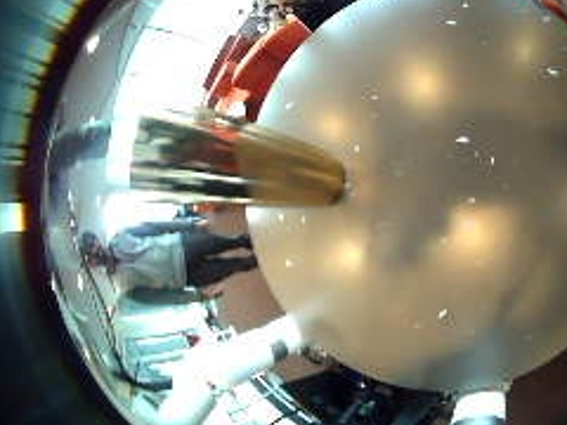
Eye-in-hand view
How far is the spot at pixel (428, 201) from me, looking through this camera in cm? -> 16.7 cm
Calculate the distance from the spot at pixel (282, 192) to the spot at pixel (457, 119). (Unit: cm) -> 24.5 cm
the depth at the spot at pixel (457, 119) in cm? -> 12.7 cm
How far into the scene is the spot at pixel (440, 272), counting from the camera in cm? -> 15.5 cm
